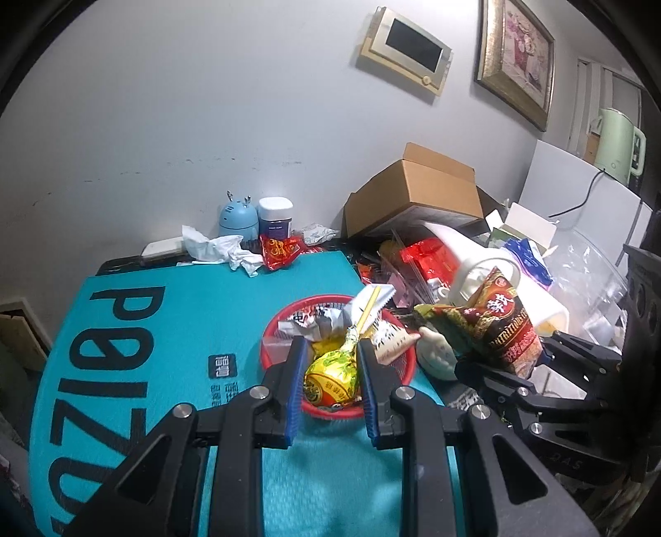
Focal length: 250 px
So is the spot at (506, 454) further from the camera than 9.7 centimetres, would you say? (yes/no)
No

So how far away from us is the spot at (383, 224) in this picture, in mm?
498 millimetres

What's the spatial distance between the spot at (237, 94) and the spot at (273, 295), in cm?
39.4 centimetres

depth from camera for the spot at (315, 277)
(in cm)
47.0 centimetres

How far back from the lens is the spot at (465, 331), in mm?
126 millimetres

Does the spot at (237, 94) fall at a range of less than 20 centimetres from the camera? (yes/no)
No

